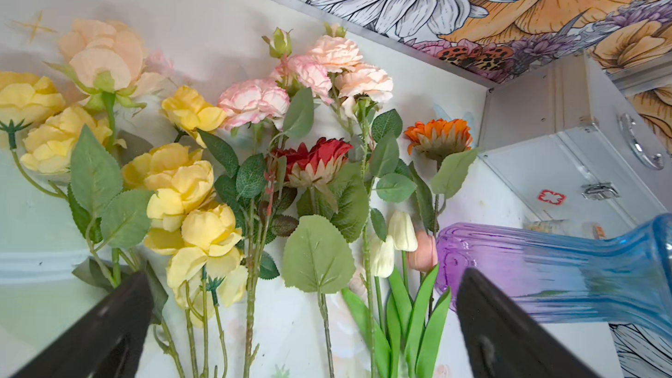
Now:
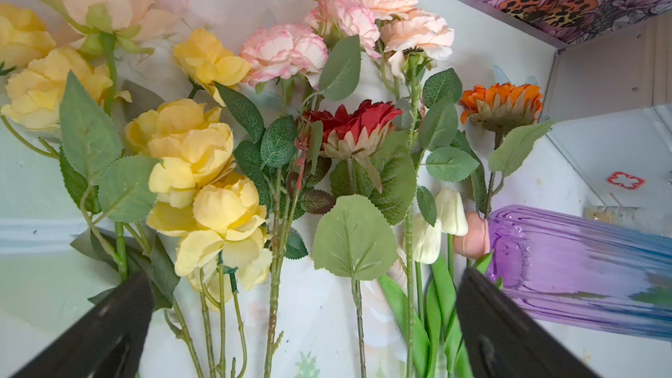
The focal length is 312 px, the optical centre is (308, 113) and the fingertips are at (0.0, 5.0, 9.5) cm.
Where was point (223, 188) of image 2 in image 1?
[207, 211]
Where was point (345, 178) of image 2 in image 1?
[309, 205]
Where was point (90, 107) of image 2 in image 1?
[98, 152]
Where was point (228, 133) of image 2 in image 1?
[209, 169]
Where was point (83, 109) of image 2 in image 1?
[92, 154]
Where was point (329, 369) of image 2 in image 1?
out of view
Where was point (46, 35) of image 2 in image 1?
[59, 96]
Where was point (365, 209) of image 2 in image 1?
[326, 228]
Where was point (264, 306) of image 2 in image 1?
[241, 323]
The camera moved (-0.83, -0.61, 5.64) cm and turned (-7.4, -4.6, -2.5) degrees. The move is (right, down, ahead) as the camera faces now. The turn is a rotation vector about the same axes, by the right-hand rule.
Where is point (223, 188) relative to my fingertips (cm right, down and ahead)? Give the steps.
Match in image 1: (207, 211)
Lens distortion: small, but non-square pixels can throw off triangulation
Estimated depth ≈ 17.7 cm
Right of the camera ≈ -4.8 cm
Down from the camera ≈ 4.0 cm
Offset = (right, down, depth) - fingertips = (-4.8, 4.0, 17.7) - (0.0, 5.0, 9.5) = (-4.8, -1.0, 8.2) cm
Between the fingers? no
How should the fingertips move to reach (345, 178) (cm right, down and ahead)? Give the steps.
Match in image 1: (309, 205)
Lens distortion: small, but non-square pixels can throw off triangulation
Estimated depth ≈ 27.6 cm
Right of the camera ≈ 3.3 cm
Down from the camera ≈ 5.4 cm
Offset = (right, down, depth) - fingertips = (3.3, 5.4, 27.6) - (0.0, 5.0, 9.5) = (3.3, 0.4, 18.1) cm
Between the fingers? no
